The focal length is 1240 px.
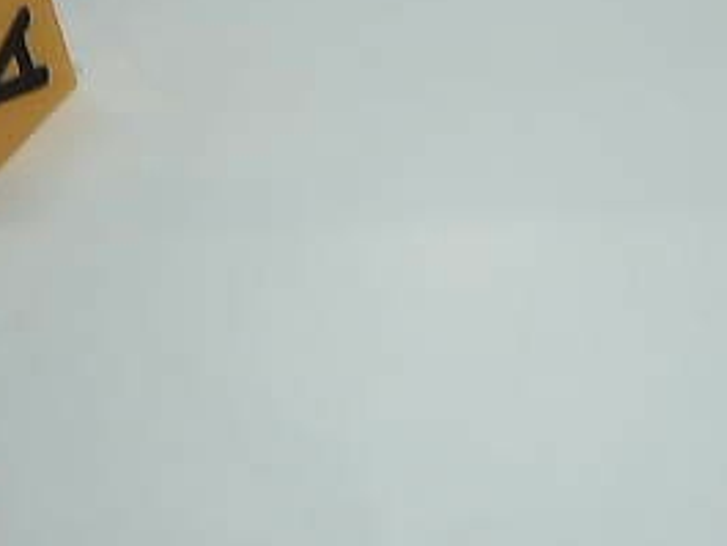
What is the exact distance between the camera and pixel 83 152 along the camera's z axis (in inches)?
14.70

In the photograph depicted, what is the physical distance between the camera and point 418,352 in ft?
0.979

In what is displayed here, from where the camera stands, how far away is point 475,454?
27.4 cm

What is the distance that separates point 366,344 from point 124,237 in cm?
8.0

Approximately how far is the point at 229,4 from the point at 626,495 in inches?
9.55

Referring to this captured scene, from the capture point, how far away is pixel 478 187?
0.343 metres

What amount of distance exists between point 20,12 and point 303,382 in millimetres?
150

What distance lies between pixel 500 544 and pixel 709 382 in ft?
0.212

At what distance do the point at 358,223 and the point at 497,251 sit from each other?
40 mm

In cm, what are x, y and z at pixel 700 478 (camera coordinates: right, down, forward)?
(7.1, 4.4, 26.2)

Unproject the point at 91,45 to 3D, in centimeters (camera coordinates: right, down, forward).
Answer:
(-9.0, -7.6, 41.9)

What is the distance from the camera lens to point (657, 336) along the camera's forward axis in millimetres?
294

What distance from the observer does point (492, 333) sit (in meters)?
0.300

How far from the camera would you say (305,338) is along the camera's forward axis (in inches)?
12.03

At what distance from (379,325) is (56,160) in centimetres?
12.3

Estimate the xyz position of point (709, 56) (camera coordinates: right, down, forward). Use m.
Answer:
(0.108, -0.068, 0.380)

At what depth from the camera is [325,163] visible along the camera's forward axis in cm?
35.8

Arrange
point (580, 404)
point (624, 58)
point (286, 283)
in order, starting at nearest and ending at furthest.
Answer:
point (580, 404) < point (286, 283) < point (624, 58)

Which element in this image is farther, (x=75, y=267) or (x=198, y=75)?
(x=198, y=75)

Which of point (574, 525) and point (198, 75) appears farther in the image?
point (198, 75)

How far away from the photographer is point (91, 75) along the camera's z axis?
40.4 cm

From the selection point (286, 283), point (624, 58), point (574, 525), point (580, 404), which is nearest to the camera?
point (574, 525)

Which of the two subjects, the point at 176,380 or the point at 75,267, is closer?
the point at 176,380
